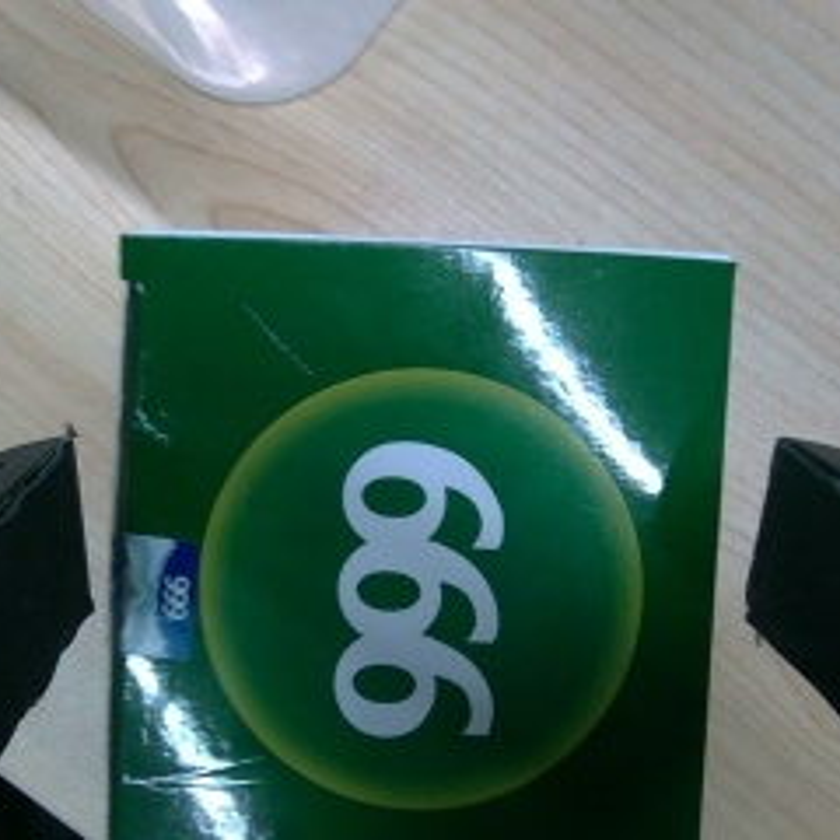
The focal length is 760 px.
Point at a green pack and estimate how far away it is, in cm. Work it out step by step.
Location: (418, 505)
Edge pixels: (120, 535), (715, 549)
Size in pixels = √((715 - 120)² + (549 - 535)²) = 595 px
Real size ≈ 7.3 cm
Distance = focal length × real size / size in pixels = 760 × 7.3 / 595 = 9.3 cm
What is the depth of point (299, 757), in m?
0.093
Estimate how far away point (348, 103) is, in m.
0.168
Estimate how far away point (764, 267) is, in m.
0.165
